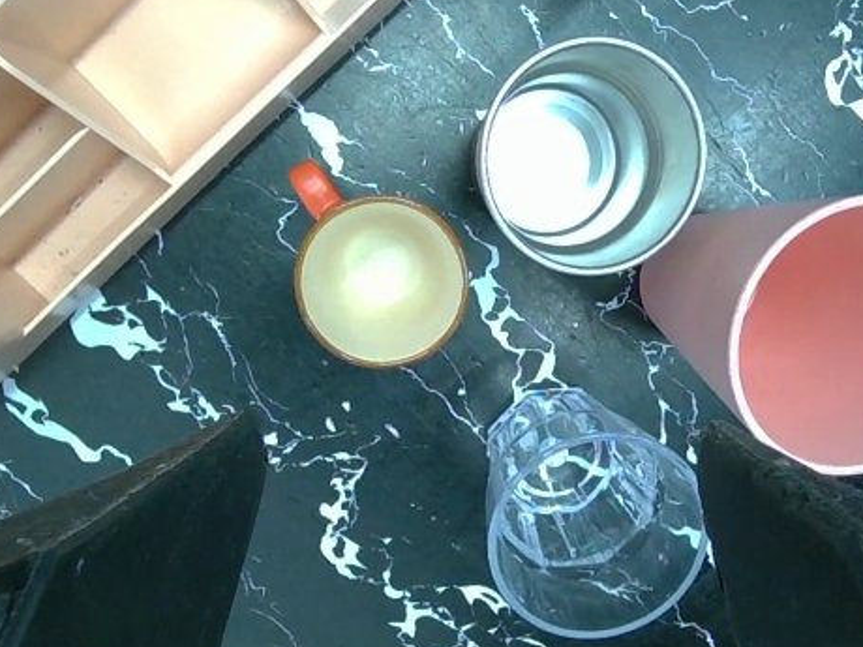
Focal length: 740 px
> If x increases rightward in the image, is the image x of the orange-red cup at (379, 267) minus the image x of the pink cup at (833, 319) positive or negative?
negative
> To help a person at the camera spot the pink cup at (833, 319), should I tell them it's right or left of the orange-red cup at (379, 267)?
right
